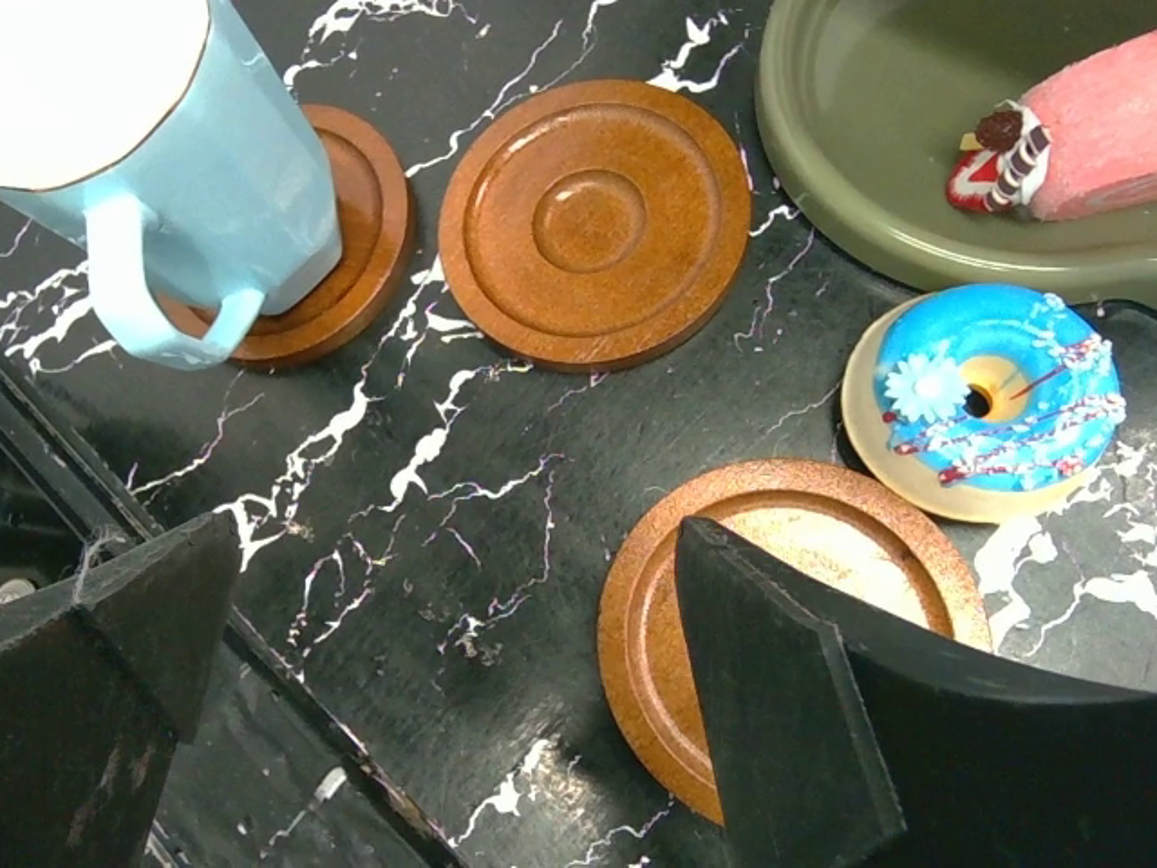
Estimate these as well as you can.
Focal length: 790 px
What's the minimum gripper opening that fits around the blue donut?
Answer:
About 2.4 inches.
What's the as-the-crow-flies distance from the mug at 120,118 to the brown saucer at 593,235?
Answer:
About 6.1 inches.
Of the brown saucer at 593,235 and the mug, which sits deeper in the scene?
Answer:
The brown saucer.
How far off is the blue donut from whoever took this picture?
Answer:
About 8.5 inches.
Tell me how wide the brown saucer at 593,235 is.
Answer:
About 4.2 inches.
